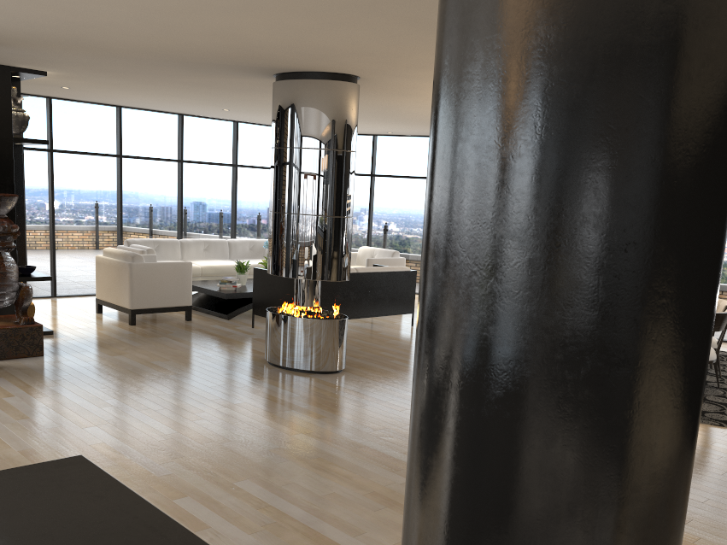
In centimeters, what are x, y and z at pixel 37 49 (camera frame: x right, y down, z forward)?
(-276, -187, 666)

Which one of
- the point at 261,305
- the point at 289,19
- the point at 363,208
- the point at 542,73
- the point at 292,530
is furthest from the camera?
the point at 363,208

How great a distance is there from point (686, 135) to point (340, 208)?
5112mm

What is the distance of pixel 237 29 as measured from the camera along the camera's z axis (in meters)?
5.25

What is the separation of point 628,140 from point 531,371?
25.6 inches

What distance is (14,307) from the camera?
7.99 metres

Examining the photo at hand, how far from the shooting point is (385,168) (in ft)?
44.5

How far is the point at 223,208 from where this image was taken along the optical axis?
12.6 metres

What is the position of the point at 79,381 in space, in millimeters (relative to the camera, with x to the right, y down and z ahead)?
(-2419, 928, 6419)

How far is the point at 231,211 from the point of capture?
41.7ft

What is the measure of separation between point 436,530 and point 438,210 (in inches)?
37.4

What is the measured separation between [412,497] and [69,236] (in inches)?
384

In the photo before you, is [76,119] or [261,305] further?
[76,119]

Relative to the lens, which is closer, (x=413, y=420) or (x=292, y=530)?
(x=413, y=420)

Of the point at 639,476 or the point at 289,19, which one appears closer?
the point at 639,476

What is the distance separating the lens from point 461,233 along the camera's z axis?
210 centimetres

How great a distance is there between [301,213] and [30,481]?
5492 mm

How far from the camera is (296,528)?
3791 millimetres

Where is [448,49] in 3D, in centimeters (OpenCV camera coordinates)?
(24, -61, 213)

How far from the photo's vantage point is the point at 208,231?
40.8ft

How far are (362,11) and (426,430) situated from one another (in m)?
3.02

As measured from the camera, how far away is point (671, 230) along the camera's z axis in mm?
2002

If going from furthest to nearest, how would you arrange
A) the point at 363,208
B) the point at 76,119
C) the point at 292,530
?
the point at 363,208 > the point at 76,119 > the point at 292,530
